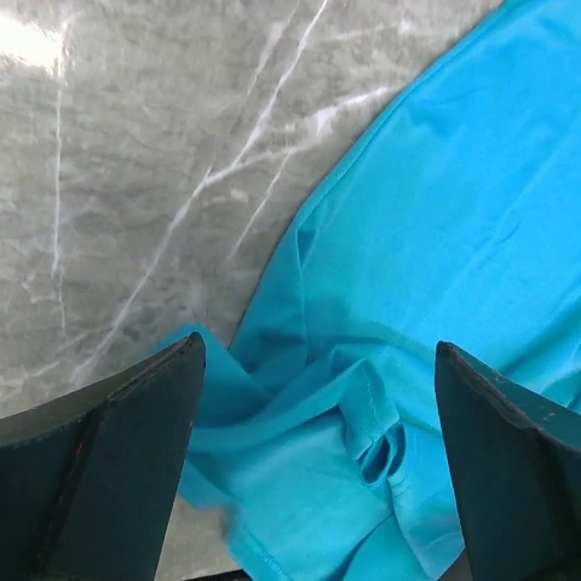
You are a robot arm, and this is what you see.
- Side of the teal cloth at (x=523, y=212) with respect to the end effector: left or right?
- For the teal cloth at (x=523, y=212), it's right.
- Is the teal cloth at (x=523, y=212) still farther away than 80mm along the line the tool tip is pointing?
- yes
